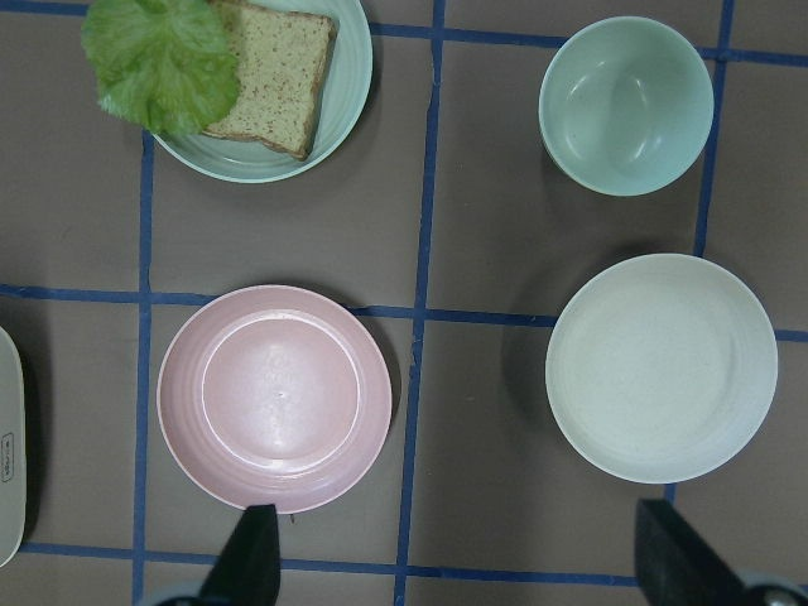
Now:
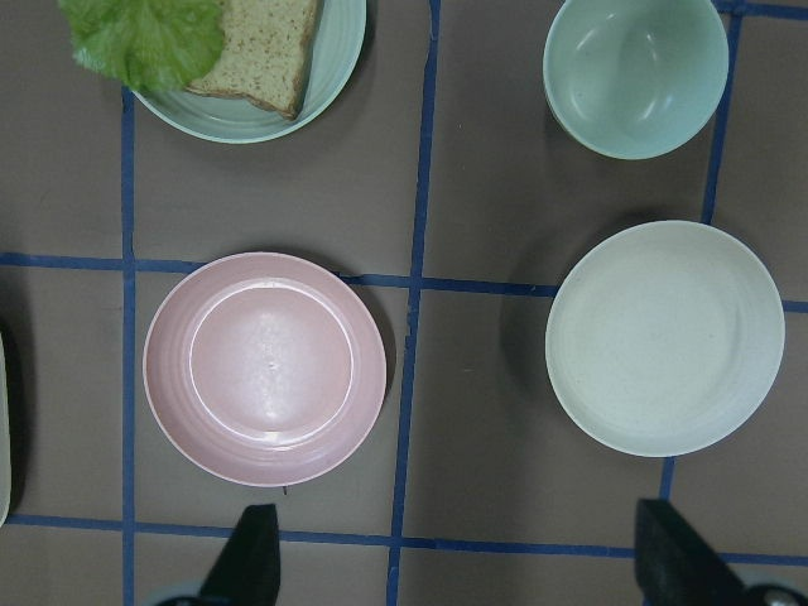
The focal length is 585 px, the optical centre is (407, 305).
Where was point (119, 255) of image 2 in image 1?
[135, 288]
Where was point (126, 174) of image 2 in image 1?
[145, 212]
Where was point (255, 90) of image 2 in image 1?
[268, 133]
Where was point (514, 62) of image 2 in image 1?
[511, 106]
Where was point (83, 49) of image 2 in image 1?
[108, 97]
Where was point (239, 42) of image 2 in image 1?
[253, 89]
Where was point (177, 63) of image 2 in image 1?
[195, 109]
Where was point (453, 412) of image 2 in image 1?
[457, 440]
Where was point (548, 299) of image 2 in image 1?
[548, 329]
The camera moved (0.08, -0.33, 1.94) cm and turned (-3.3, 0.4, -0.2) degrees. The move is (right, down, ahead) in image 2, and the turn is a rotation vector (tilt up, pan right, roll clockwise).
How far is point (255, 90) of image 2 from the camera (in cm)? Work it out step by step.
Same point in image 1: (268, 133)
Lens distortion: small
Without the rotation = (268, 133) rotated by (3.3, -0.4, 0.2) degrees = (262, 95)
Parallax in x = 262 - 255 = 7 px, too small to triangulate
Depth by eye ≈ 45.1 cm
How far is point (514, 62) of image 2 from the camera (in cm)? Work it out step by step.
Same point in image 1: (511, 106)
Lens distortion: small
Without the rotation = (511, 106) rotated by (3.3, -0.4, 0.2) degrees = (510, 68)
Parallax in y = 68 - 62 = 6 px, too small to triangulate
Depth by eye ≈ 47.5 cm
